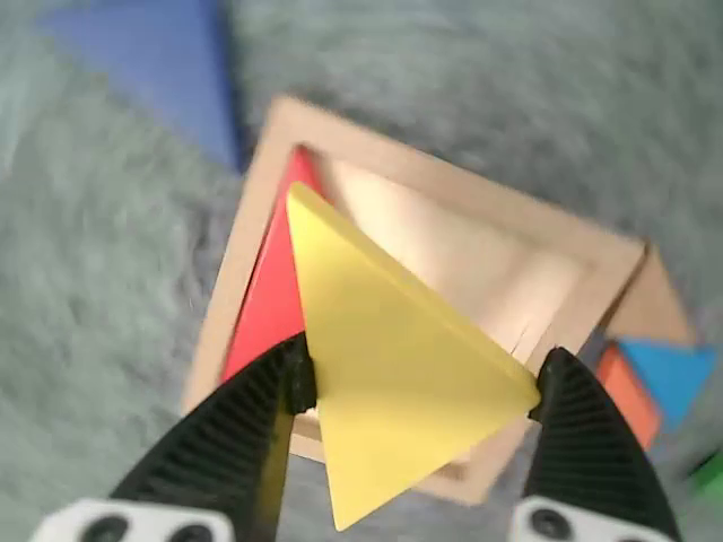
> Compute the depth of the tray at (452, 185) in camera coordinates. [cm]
15.7cm
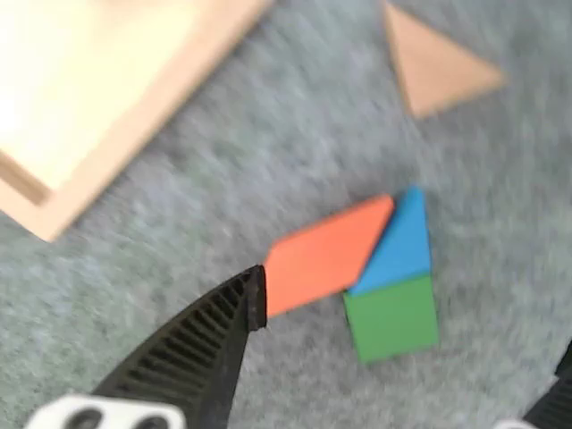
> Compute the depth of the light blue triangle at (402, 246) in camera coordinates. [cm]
15.5cm
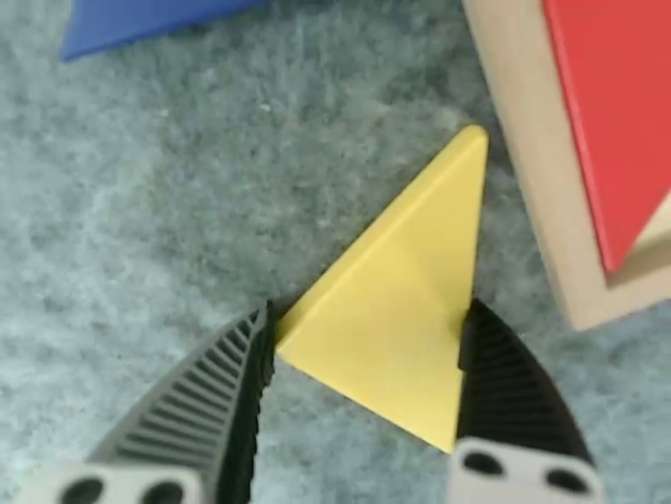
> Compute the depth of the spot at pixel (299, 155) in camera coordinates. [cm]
10.0cm
